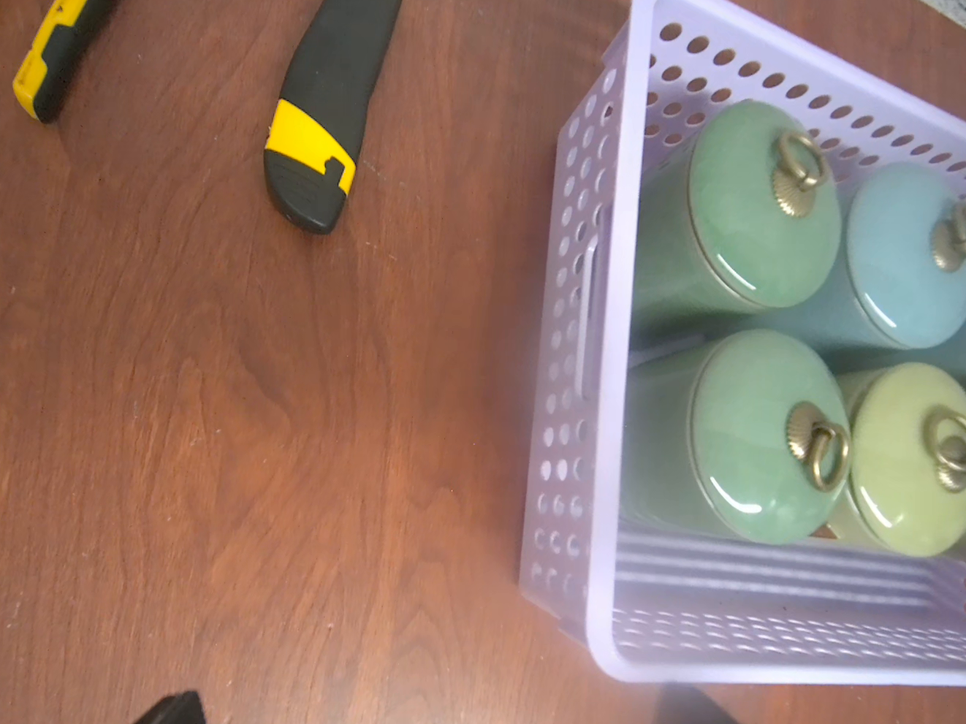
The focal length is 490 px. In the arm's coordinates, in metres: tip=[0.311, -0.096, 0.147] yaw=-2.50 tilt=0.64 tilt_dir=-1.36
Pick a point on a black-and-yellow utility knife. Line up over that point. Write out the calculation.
Black-and-yellow utility knife: at (335, 66)
Where the gripper would land: (347, 575)
Offset right in the picture ≈ -0.011 m
Offset up in the picture ≈ 0.212 m
Picture right, in the arm's axes = (cos(yaw), sin(yaw)) = (cos(-2.50), sin(-2.50)) = (-0.801, -0.598)
Picture up, in the arm's axes = (-sin(yaw), cos(yaw)) = (0.598, -0.801)
Move = offset right × picture right + offset up × picture up = -0.011 × (-0.801, -0.598) + 0.212 × (0.598, -0.801) = (0.136, -0.163) m
Target = tip + move = (0.311, -0.096) + (0.136, -0.163) = (0.447, -0.259) m
Distance to move = √(0.136² + (-0.163)²) = 0.212 m
Lined up already (within 0.02 m)? 0.212 ≥ 0.02, so no
